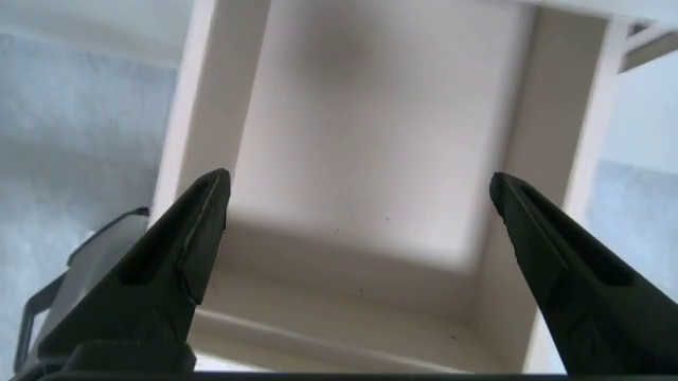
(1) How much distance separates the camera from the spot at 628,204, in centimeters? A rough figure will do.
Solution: 76
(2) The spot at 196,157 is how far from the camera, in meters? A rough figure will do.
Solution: 0.32
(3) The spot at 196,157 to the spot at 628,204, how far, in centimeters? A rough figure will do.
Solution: 89
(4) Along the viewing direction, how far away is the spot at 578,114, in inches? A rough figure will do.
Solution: 11
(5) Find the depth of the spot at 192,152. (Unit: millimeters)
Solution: 314
